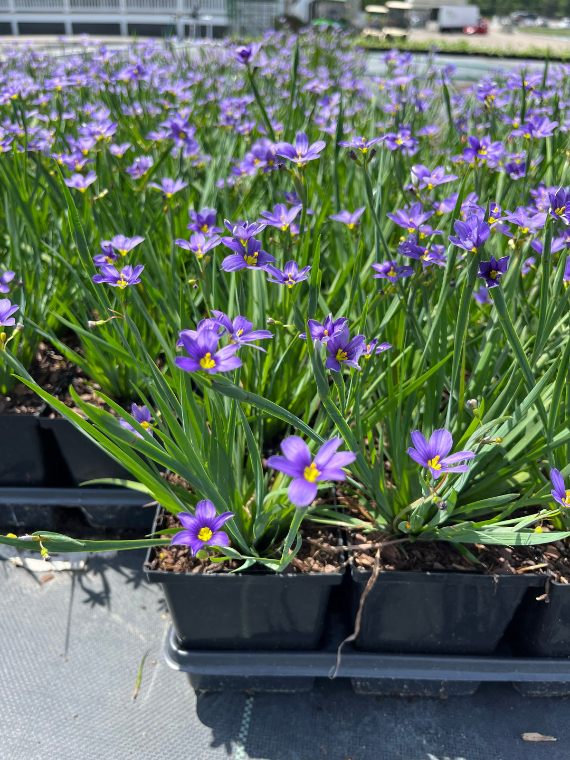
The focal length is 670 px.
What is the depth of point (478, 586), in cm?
33.1
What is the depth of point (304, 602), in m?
0.337
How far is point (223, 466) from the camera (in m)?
0.317
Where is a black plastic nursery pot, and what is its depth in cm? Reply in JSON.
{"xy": [246, 608], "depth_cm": 34.0}
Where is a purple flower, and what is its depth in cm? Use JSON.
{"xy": [309, 466], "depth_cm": 22.4}
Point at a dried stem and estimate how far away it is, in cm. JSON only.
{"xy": [359, 611], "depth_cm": 31.2}
